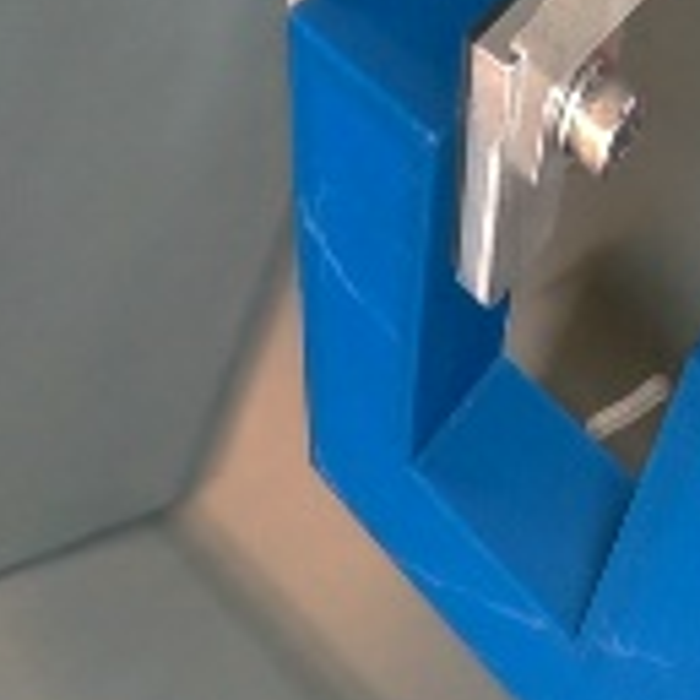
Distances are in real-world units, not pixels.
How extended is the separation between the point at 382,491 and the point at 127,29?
31.1 cm

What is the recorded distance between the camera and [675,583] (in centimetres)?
12.1

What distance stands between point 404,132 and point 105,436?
16.08 inches

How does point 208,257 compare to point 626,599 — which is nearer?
point 626,599

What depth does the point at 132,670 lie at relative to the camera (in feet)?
1.612

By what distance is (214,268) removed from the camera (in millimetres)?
478

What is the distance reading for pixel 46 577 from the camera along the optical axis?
515 millimetres

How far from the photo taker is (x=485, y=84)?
0.110m

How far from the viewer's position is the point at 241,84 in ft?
1.464

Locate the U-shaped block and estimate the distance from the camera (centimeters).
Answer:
[534,491], 16.4 centimeters

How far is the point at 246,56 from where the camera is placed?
44.2 cm

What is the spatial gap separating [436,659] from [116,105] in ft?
0.914

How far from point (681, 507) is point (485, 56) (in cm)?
5.3

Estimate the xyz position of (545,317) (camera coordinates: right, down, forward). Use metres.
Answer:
(0.098, -0.012, 0.422)

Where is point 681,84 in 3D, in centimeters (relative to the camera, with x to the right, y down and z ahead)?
(15.4, -9.3, 38.8)

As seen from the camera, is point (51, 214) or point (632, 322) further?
point (51, 214)

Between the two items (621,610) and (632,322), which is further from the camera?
(632,322)

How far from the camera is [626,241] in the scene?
403 mm
